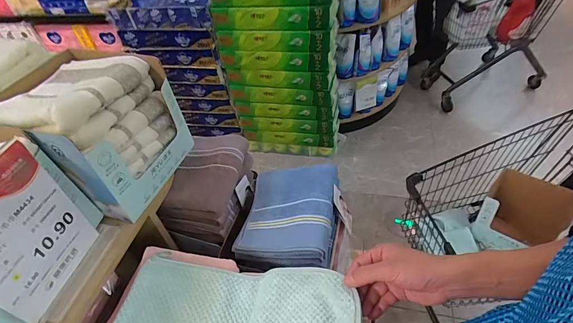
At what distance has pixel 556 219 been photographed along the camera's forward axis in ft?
3.567

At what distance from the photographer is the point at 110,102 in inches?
19.25

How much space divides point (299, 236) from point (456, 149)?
214.4 cm

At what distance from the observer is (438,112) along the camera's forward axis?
252.1cm

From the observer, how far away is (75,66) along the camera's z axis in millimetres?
588

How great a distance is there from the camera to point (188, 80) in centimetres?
187.8

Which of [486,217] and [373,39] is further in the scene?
[373,39]

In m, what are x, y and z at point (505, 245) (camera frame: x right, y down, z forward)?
(0.705, 0.270, 1.067)

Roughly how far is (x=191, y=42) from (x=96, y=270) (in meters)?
1.409

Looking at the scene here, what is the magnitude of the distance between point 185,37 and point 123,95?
127.4 centimetres

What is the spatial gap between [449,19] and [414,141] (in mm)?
845

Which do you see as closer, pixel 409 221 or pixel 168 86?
pixel 168 86

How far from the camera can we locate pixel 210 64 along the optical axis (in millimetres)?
1764

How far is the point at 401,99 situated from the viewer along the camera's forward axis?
2.477m

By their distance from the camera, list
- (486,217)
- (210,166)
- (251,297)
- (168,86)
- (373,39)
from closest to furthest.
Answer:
(251,297) → (168,86) → (210,166) → (486,217) → (373,39)

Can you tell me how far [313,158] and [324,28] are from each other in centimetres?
91.5

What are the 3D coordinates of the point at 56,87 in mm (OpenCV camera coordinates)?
(-359, -115, 522)

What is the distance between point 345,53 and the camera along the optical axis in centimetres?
186.7

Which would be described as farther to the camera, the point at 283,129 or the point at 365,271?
the point at 283,129

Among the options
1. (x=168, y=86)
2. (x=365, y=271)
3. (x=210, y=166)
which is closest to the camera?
(x=365, y=271)

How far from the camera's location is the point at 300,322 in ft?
1.458

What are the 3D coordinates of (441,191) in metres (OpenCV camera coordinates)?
(0.529, 0.101, 1.134)

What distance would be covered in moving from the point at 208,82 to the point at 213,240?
1359mm
